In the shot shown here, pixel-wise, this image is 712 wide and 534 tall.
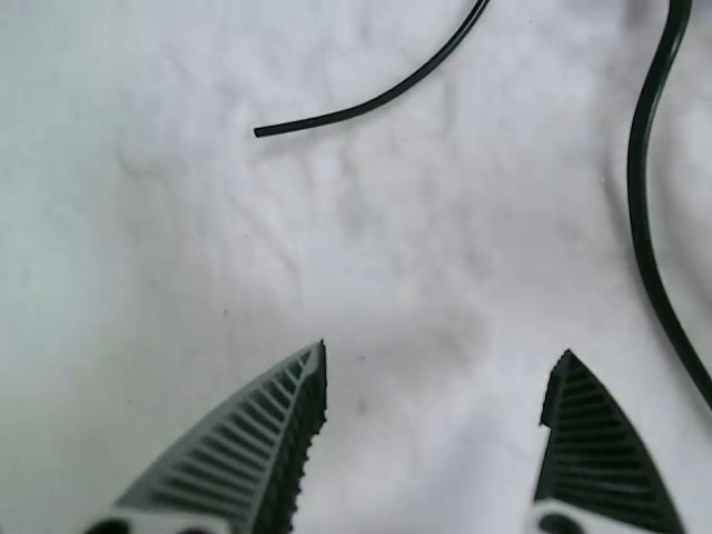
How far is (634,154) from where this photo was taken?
128 millimetres

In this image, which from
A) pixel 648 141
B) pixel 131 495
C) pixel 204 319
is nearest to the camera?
pixel 131 495

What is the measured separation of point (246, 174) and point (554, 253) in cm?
9.0

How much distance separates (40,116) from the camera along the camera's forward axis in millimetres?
168

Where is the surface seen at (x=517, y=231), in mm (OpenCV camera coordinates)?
(46, -8, 136)

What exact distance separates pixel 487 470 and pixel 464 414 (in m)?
0.016

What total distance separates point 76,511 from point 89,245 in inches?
3.43

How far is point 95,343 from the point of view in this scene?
0.537ft

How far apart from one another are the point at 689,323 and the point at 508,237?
4.9 cm

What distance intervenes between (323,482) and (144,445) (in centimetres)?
5.9

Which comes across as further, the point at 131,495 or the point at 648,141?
the point at 648,141

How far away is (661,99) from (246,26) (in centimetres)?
11.6

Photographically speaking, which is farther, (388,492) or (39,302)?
(39,302)

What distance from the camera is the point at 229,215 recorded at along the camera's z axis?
0.153m

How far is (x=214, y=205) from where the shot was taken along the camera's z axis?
0.154m

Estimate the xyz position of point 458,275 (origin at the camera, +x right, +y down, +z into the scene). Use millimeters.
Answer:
(31, 4, 139)

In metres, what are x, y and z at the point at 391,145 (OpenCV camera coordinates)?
(0.013, -0.033, 0.143)

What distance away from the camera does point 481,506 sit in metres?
0.139

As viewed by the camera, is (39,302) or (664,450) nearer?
(664,450)

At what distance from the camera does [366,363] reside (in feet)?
0.474

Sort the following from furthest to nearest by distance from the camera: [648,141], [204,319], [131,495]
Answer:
[204,319]
[648,141]
[131,495]

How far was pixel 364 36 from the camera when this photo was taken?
14.4 centimetres

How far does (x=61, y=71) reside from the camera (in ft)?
0.545
